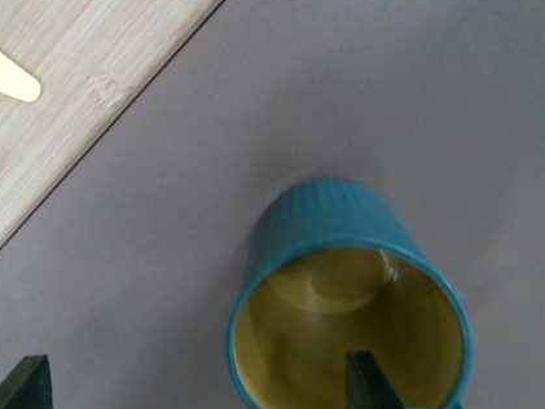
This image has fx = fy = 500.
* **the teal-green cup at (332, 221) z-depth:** 0.18 meters
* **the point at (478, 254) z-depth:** 0.26 meters
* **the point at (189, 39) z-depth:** 0.24 meters
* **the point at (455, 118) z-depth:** 0.24 meters
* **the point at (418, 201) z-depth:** 0.26 meters
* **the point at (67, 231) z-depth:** 0.27 meters
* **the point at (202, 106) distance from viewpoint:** 0.25 meters
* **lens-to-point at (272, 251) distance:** 0.18 meters
